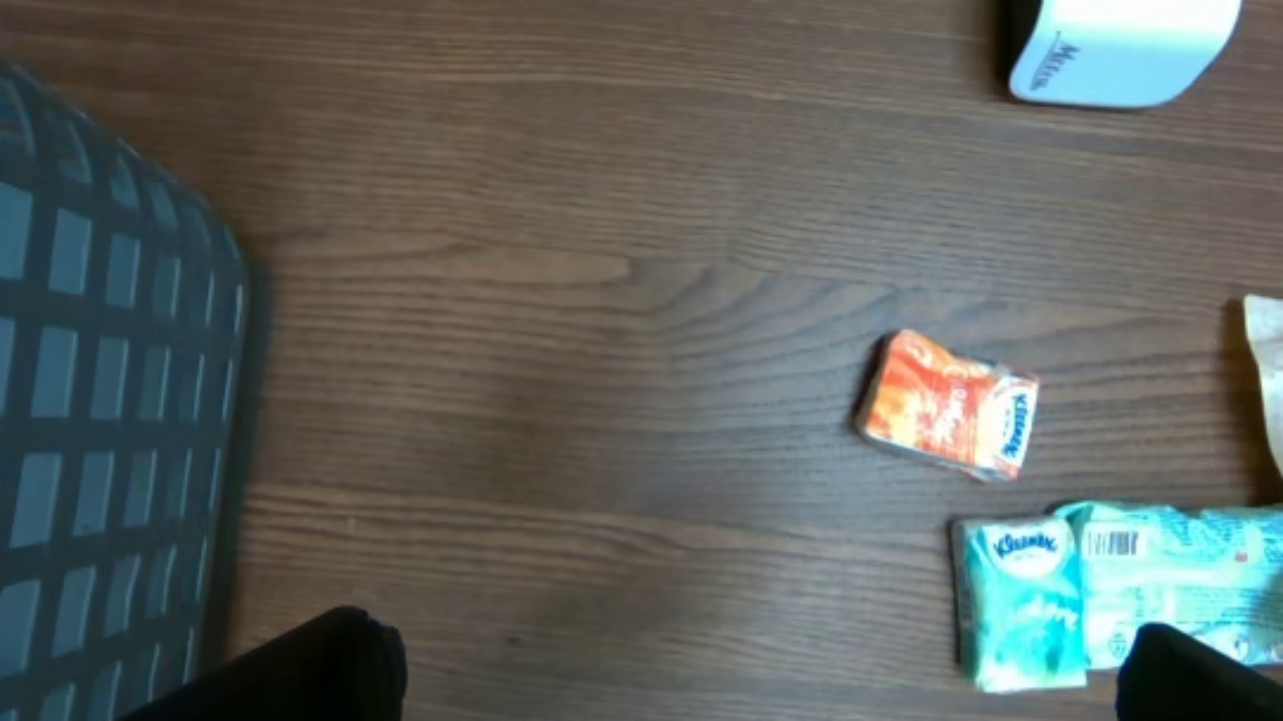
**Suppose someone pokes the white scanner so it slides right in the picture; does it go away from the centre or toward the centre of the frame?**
away from the centre

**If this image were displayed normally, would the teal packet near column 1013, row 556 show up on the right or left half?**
right

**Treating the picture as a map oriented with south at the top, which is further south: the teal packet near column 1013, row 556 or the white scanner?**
the white scanner

